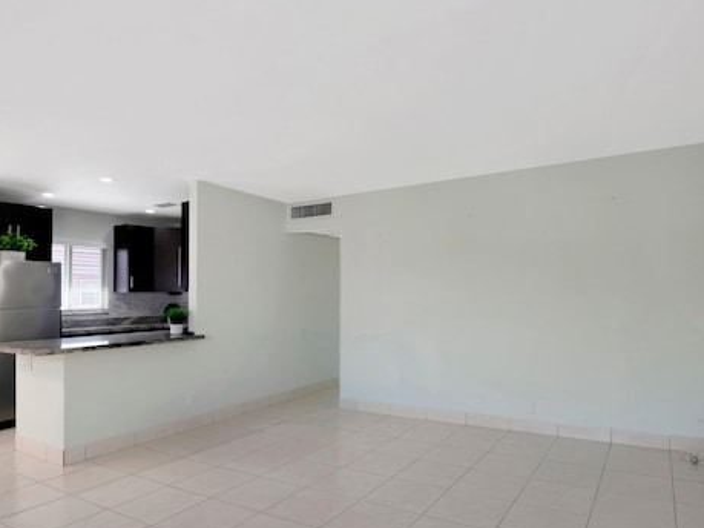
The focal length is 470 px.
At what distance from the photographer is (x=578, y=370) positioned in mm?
4003

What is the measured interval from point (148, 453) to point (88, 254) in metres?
4.16

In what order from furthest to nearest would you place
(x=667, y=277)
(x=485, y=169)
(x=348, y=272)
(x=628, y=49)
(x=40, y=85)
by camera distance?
(x=348, y=272) → (x=485, y=169) → (x=667, y=277) → (x=40, y=85) → (x=628, y=49)

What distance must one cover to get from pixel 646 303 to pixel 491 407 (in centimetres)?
172

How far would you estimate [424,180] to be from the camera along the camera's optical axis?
16.1ft

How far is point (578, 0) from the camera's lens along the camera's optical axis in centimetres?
190

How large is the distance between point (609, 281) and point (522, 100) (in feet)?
6.51

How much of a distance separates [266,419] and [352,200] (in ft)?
8.70

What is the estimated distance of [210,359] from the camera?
5079 mm

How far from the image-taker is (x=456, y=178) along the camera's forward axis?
15.7 feet

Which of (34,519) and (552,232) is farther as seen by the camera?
(552,232)

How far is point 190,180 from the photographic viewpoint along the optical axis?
5031 millimetres

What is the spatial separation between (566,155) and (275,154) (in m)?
2.53

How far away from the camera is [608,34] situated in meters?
2.13

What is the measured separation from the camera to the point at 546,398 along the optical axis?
416cm

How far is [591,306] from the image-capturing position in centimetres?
398

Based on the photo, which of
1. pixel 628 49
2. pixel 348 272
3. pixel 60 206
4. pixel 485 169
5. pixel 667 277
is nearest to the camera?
pixel 628 49

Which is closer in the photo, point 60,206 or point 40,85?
point 40,85

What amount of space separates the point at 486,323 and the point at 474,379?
1.95 ft

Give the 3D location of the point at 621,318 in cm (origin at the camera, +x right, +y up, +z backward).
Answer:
(235, -47, -384)

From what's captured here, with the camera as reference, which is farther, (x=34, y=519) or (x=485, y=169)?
(x=485, y=169)

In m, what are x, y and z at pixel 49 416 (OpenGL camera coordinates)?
(-2.45, -1.26, -3.99)

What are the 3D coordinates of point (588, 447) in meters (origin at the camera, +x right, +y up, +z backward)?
(2.04, -1.58, -3.78)
